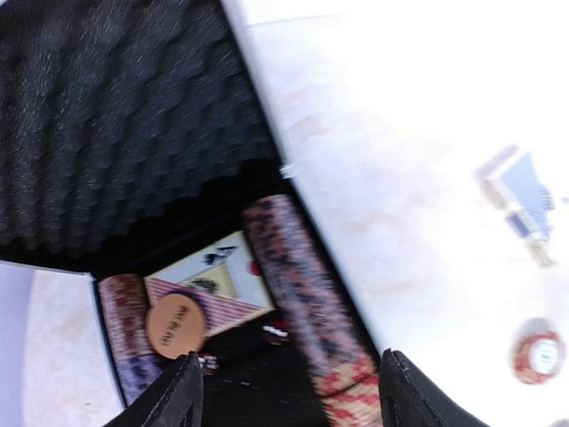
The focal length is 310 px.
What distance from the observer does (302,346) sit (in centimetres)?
18.5

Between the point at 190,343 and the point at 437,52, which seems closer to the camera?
the point at 190,343

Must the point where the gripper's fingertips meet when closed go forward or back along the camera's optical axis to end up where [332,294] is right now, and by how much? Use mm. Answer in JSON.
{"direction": "forward", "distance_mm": 100}

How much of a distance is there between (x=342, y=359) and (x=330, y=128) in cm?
20.3

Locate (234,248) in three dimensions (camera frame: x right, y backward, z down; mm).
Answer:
(-38, -231, 26)

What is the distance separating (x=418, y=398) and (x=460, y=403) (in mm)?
177

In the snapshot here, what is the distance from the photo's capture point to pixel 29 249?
0.585ft

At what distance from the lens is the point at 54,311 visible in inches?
10.78

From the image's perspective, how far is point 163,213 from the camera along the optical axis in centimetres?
23.4

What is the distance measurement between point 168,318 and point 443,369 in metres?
0.206

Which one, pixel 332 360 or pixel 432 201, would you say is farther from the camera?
pixel 432 201

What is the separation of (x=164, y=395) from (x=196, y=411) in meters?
0.027

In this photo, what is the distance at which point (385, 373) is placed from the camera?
8.8 cm

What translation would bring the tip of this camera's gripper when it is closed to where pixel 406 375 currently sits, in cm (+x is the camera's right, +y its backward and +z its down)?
(3.2, 2.0, -0.7)

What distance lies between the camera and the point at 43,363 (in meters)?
0.253

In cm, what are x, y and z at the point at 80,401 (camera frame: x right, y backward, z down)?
(-20.6, -22.9, 18.9)

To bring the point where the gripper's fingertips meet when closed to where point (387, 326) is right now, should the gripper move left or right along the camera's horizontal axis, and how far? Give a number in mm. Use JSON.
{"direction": "right", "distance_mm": 73}

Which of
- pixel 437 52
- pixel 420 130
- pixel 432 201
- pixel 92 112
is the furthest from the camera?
pixel 437 52

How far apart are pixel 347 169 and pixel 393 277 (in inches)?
3.96

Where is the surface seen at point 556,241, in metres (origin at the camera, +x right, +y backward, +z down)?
(0.217, -0.185, 0.022)

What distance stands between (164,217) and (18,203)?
115 mm

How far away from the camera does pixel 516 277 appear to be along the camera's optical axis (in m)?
0.202

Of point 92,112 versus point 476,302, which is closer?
point 92,112

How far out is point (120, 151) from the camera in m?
0.152

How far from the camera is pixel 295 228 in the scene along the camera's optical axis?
8.43 inches

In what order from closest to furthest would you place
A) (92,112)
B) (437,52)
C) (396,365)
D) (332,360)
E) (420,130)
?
(396,365) → (92,112) → (332,360) → (420,130) → (437,52)

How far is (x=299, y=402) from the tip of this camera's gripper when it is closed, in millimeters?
134
